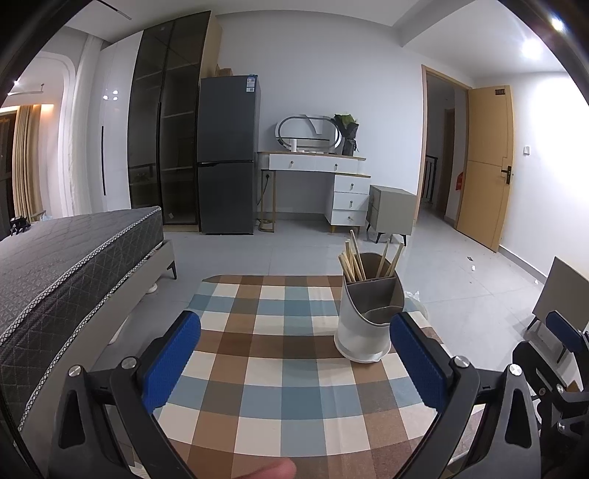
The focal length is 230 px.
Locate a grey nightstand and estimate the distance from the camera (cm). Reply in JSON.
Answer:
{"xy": [392, 210], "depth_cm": 178.7}

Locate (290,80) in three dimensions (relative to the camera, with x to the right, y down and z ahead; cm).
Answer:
(-3.5, -174.8, 183.8)

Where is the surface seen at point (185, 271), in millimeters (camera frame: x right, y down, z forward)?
(-690, 125, 1332)

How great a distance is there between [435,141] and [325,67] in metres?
2.79

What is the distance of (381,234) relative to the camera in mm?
2119

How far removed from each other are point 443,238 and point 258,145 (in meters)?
2.29

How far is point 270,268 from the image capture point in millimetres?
1447

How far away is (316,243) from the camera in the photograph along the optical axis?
187.5 cm

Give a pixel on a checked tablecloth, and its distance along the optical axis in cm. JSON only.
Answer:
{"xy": [279, 368], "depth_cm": 36.4}

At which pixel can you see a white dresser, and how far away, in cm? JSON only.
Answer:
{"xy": [350, 201], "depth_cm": 196.5}

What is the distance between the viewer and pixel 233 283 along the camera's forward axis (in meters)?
0.61

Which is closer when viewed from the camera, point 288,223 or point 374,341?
point 374,341

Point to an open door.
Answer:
[485, 165]

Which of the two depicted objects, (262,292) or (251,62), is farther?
(251,62)

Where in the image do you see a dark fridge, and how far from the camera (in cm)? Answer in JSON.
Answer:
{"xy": [226, 155], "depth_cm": 166.7}

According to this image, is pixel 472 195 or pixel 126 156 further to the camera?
pixel 472 195

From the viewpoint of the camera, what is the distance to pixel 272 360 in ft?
1.25

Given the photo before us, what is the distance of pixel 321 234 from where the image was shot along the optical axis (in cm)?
206.8

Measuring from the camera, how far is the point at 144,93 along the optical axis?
141.5 cm

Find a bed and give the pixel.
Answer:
(55,268)

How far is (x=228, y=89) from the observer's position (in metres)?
1.44

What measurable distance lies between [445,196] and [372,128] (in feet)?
7.54

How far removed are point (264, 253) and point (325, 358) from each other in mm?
1309
